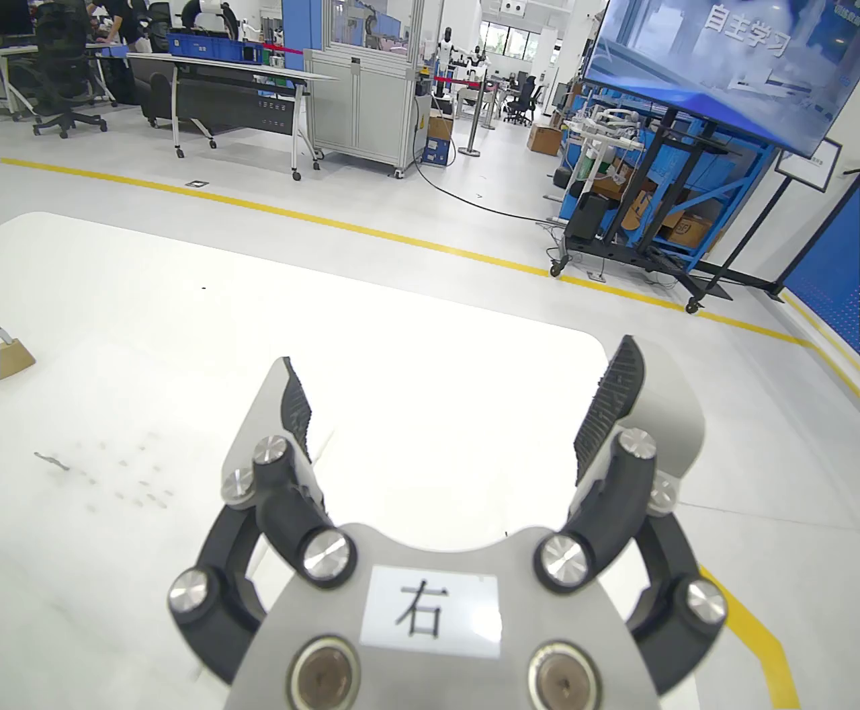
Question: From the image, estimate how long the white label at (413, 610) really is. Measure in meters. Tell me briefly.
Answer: The physical length of the white label at (413, 610) comes to roughly 0.021 m.

